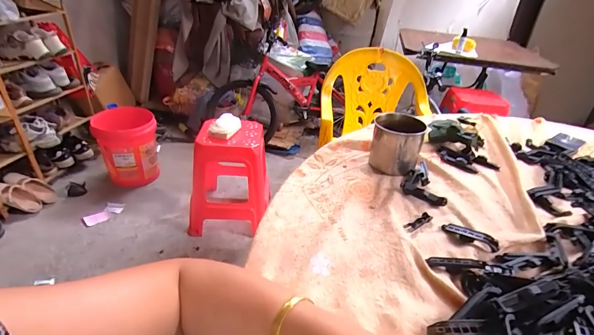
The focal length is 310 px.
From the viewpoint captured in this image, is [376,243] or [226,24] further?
[226,24]

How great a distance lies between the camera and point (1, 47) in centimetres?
123.8

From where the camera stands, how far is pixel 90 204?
1.48m

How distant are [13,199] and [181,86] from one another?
1.06 m

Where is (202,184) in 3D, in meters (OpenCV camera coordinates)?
(-0.405, 0.072, 1.338)

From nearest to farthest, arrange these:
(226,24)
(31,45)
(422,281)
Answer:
1. (422,281)
2. (31,45)
3. (226,24)

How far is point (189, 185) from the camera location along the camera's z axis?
1709 millimetres

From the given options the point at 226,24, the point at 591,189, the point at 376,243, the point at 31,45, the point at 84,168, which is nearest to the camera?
the point at 376,243

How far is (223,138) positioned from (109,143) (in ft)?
2.01

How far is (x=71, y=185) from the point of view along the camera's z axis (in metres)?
1.51

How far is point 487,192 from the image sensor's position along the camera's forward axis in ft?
1.78

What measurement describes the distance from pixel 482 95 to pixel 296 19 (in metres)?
1.61

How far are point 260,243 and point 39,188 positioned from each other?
5.041ft

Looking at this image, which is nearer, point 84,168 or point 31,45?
point 31,45

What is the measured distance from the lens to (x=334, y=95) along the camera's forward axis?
2.16 m

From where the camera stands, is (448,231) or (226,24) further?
(226,24)

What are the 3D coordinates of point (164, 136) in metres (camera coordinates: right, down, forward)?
(-0.862, -0.202, 2.026)

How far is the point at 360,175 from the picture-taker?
569mm

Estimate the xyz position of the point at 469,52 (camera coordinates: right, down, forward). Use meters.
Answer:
(1.060, -0.705, 1.897)

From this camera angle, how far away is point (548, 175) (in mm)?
582

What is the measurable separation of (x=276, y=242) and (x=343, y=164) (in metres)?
0.24

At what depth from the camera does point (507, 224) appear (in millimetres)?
475

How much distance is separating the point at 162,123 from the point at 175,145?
0.23 metres
